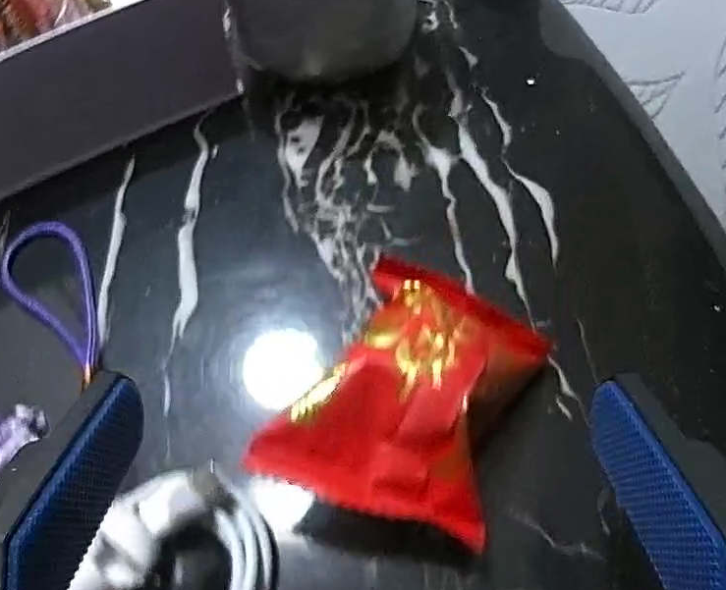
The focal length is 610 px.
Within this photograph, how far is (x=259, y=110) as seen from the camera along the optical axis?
24.1 cm

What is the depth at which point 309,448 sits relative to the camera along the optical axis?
126mm

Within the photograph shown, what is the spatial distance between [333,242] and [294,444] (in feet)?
0.281

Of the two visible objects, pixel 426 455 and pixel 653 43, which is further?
pixel 653 43

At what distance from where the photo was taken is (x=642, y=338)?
0.166 meters

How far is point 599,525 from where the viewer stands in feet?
0.445

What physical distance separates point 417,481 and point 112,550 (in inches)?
2.91

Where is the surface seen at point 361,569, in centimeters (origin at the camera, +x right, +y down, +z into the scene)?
(-0.1, 6.7, 13.5)

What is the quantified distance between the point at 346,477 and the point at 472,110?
6.43 inches

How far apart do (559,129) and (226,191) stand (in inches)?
5.14

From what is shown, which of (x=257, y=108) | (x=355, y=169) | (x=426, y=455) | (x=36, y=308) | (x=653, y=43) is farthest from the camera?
(x=653, y=43)

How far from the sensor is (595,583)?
0.417 feet

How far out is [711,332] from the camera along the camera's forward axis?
0.164m

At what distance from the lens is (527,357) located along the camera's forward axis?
0.151 m

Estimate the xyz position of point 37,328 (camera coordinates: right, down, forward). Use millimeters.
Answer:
(-108, 14, 182)

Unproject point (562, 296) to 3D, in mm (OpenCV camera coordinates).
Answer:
(60, 2, 177)

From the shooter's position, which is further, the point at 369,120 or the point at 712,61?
the point at 712,61

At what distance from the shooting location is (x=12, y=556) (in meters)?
0.068

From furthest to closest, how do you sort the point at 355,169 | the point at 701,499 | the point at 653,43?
the point at 653,43
the point at 355,169
the point at 701,499

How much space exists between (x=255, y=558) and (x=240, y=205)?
124 mm

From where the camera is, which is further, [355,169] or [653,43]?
[653,43]

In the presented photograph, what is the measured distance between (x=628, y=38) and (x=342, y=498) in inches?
14.59

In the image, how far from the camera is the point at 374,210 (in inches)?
7.99
